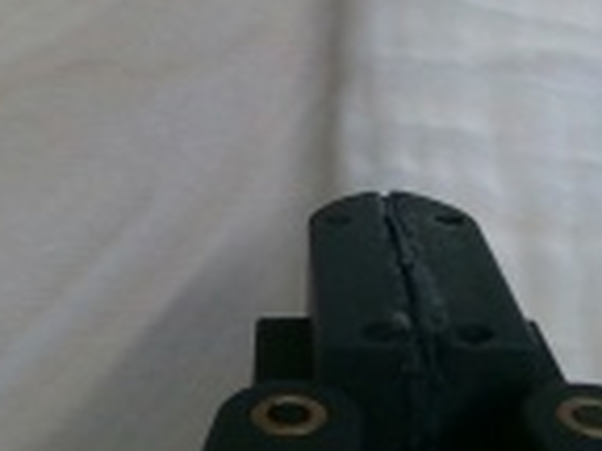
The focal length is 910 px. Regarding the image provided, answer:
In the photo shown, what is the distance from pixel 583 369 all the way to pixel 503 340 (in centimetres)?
3.5

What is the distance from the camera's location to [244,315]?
4.87 inches

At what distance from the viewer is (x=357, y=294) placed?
3.30 inches

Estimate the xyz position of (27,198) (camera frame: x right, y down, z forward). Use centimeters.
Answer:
(-3.8, -0.4, 12.7)

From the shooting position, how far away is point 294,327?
0.091m

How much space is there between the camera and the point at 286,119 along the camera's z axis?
135 millimetres

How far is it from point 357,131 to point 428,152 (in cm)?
1.1

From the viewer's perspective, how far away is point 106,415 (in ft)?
0.384

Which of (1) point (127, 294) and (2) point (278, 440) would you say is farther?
(1) point (127, 294)

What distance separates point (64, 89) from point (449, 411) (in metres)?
0.082

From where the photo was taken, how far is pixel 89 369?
0.119 meters

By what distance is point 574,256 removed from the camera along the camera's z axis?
0.429ft

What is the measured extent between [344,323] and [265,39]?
0.235 feet

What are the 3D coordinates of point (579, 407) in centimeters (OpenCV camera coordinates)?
(2.3, 1.5, 7.4)

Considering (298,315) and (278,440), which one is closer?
(278,440)

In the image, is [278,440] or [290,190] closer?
[278,440]

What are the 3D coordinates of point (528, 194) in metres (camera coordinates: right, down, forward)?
(0.034, -0.005, 0.134)

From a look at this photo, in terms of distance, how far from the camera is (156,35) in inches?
5.48

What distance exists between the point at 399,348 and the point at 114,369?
54 mm

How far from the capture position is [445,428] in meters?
0.077

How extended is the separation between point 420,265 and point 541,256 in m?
0.048
